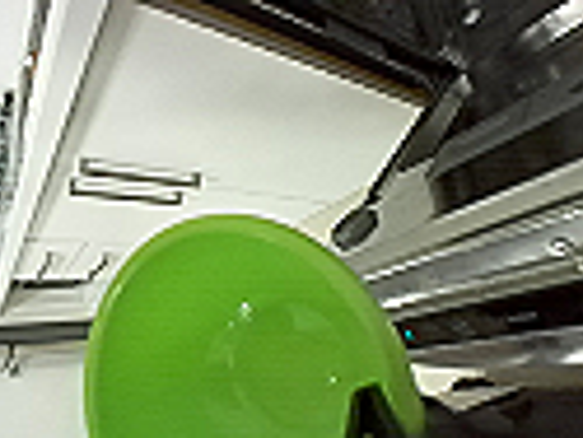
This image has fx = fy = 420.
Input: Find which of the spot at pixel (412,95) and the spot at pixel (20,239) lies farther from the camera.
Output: The spot at pixel (20,239).
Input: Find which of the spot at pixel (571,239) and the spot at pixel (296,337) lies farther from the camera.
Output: The spot at pixel (571,239).
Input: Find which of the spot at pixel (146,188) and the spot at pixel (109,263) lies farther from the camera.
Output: The spot at pixel (109,263).
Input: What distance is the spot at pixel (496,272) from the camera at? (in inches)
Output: 10.2 inches.
